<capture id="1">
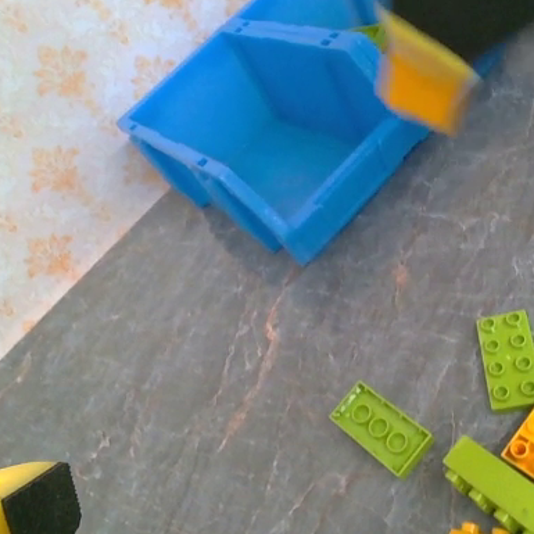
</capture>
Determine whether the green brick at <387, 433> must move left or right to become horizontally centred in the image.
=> left
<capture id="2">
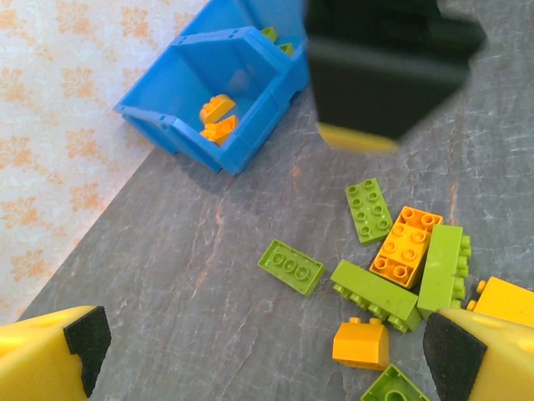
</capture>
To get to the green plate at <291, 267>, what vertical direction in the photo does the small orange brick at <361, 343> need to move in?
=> up
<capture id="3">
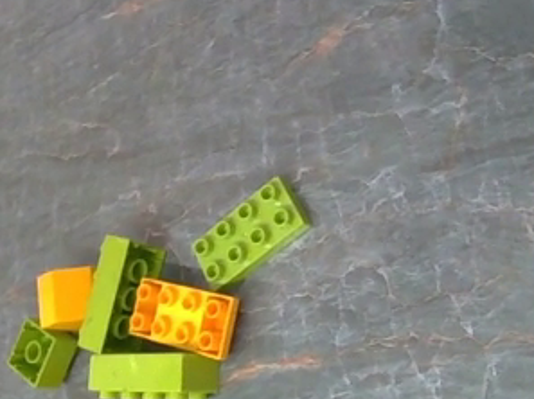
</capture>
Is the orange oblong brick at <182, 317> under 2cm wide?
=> No.
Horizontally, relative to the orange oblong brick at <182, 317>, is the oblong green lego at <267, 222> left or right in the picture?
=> right
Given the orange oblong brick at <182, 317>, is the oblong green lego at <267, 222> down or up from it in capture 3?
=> up
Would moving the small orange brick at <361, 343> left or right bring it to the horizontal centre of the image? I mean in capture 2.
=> left
